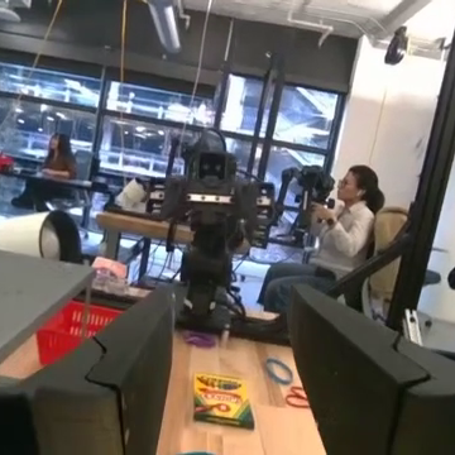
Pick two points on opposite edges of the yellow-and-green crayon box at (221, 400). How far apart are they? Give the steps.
Real size: about 6.9 cm
Edge pixels: (194, 396), (249, 404)
Size in pixels = sqrt((249 - 194)^2 + (404 - 396)^2) = 56 px
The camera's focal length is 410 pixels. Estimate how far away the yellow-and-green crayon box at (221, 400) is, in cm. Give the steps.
Distance = focal length * real size / size in pixels = 410 * 6.9 / 56 = 50.5 cm
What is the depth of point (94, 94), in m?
4.039
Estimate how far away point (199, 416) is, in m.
0.467
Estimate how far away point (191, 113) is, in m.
4.035
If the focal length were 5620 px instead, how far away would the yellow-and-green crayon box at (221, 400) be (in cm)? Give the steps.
Distance = focal length * real size / size in pixels = 5620 * 6.9 / 56 = 692.5 cm
